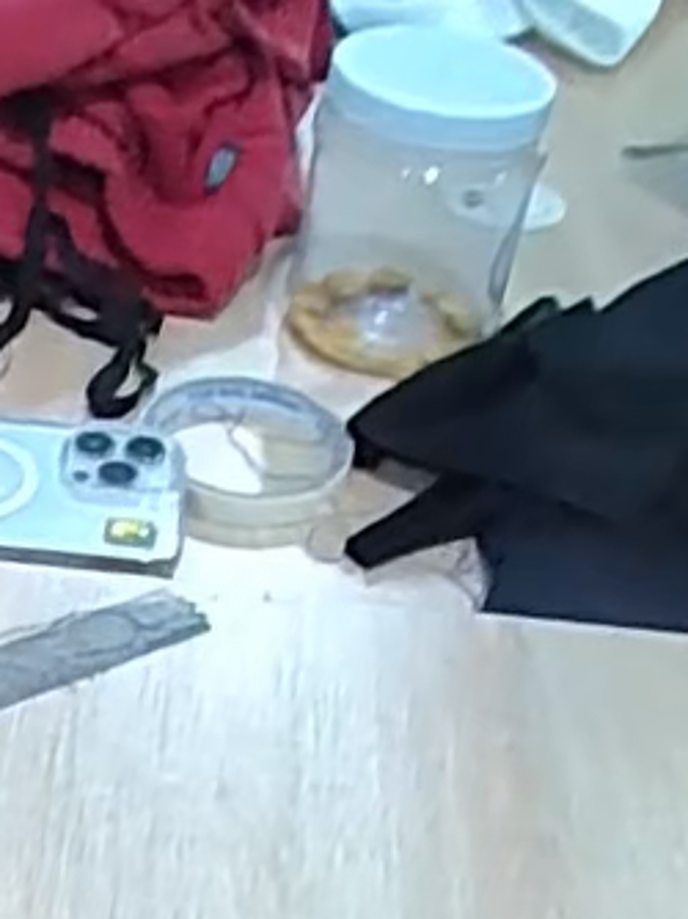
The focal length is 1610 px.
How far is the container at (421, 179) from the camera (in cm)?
69.8
